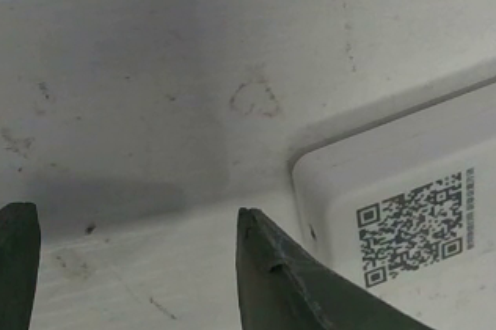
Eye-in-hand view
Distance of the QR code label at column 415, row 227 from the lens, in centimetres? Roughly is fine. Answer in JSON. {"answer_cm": 15}
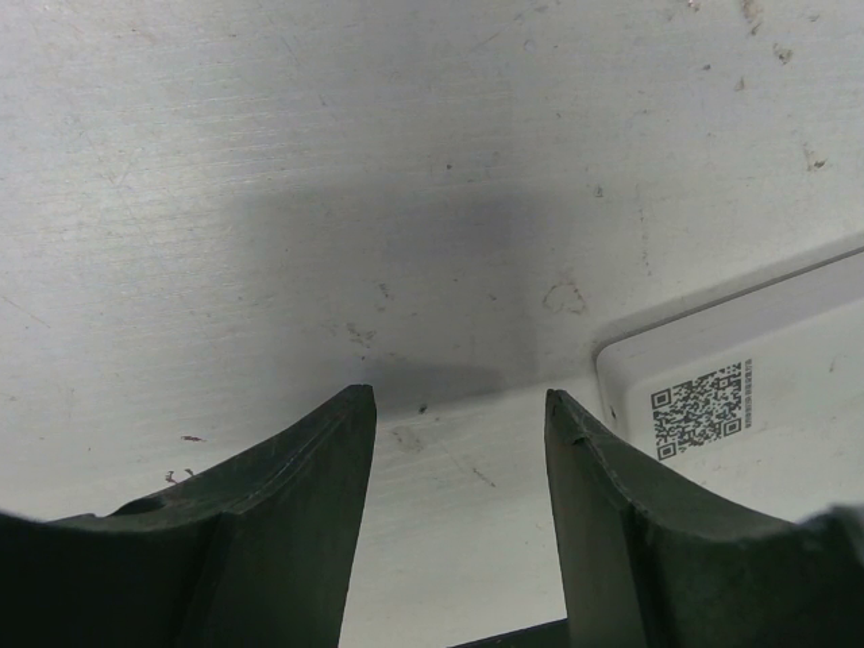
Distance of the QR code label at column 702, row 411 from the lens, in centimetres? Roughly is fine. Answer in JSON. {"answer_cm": 16}
